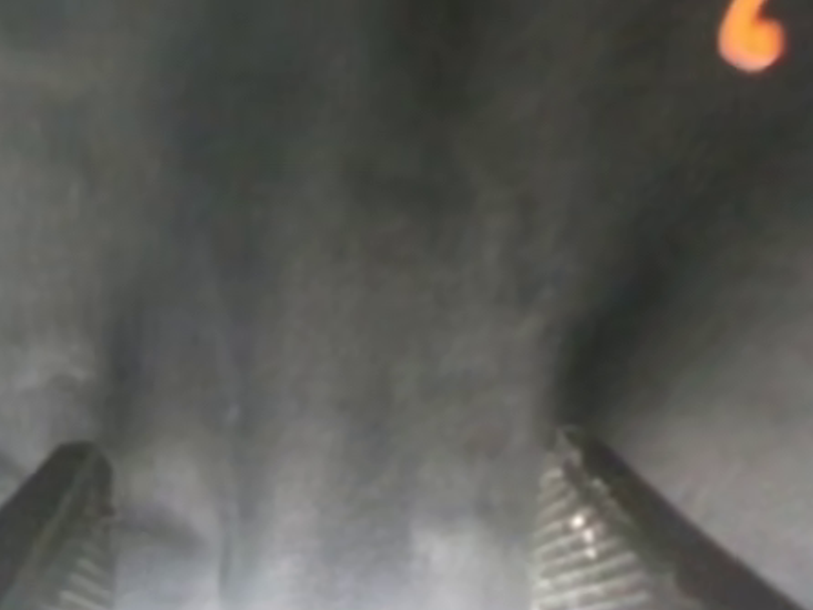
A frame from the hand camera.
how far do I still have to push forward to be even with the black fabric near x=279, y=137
0.7 cm

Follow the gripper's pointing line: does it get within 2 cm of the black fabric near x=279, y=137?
no

